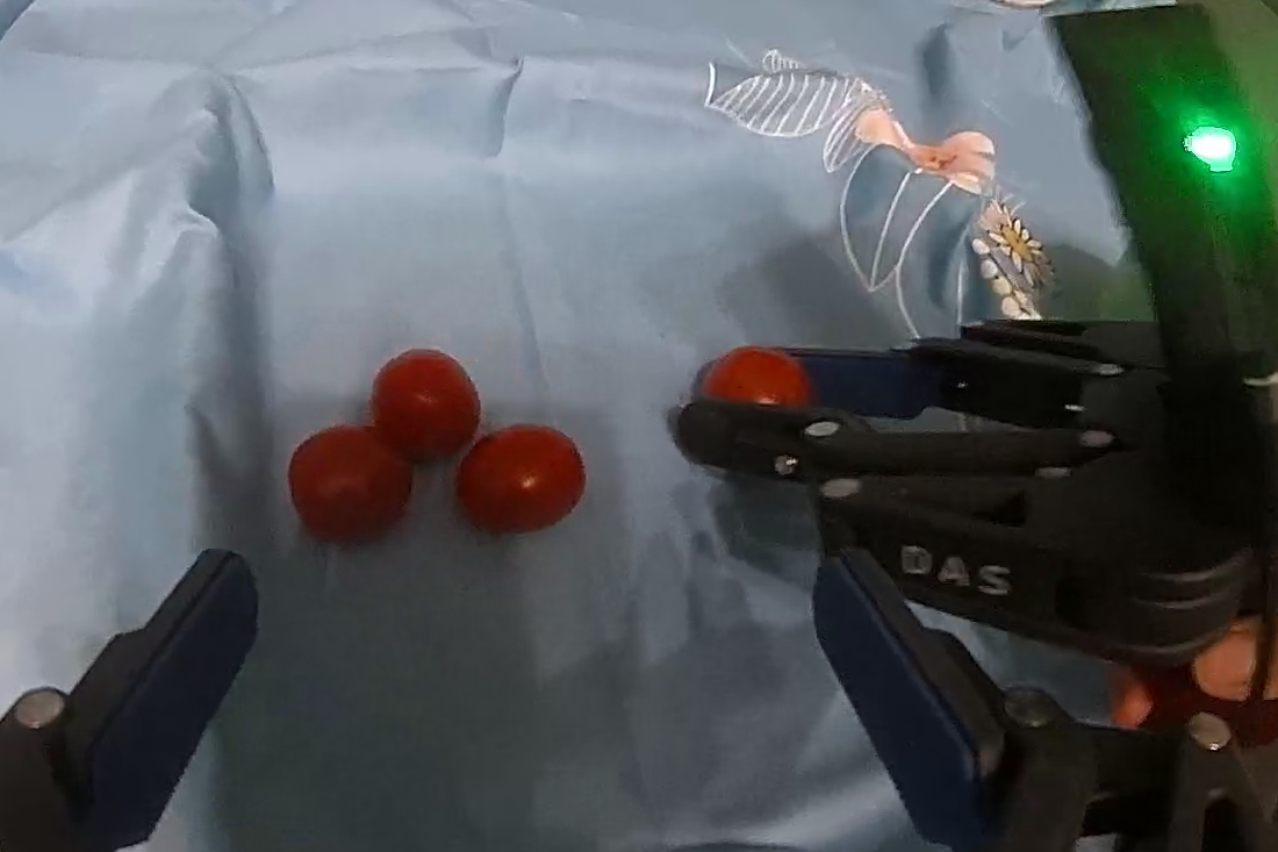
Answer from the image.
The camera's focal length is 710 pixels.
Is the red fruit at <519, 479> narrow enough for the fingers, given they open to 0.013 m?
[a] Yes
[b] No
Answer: [b] No
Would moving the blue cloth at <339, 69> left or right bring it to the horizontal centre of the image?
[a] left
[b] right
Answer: [b] right
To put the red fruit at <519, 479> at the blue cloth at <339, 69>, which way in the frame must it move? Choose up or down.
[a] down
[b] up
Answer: [b] up
